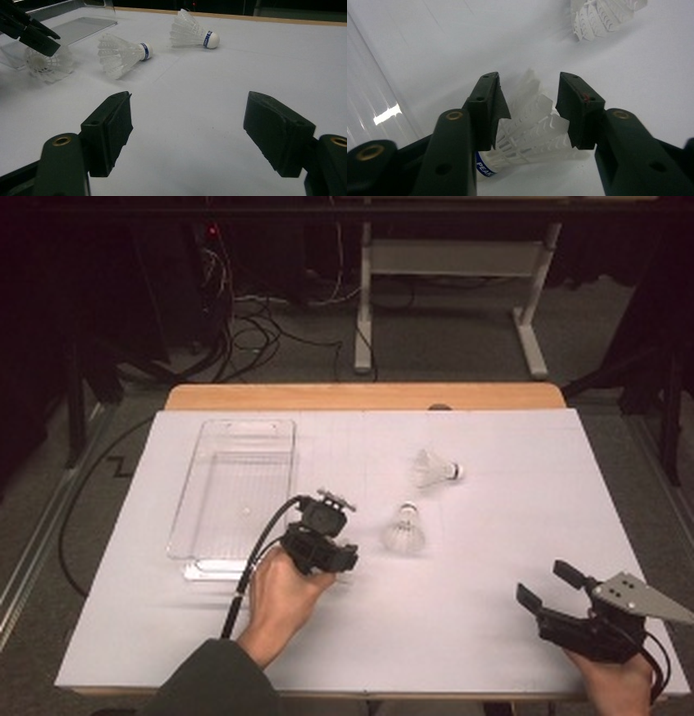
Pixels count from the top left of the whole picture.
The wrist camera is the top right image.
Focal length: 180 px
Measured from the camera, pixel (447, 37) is 15 centimetres away.
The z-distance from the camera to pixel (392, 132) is 14 centimetres.
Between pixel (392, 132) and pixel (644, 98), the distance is 20 centimetres.
